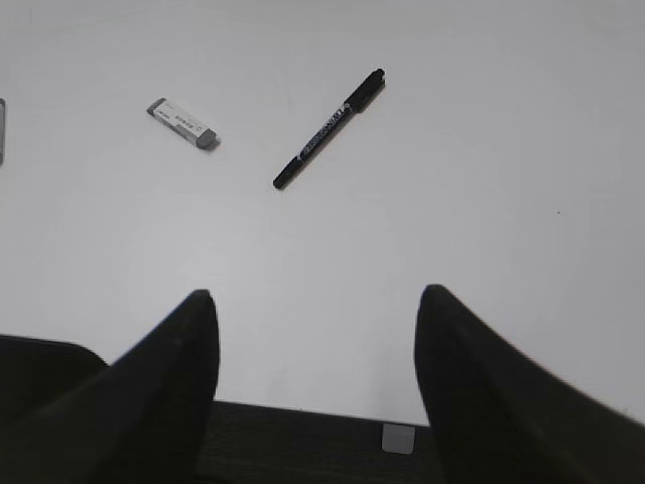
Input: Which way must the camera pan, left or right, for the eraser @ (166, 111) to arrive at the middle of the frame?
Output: left
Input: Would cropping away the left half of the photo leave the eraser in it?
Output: no
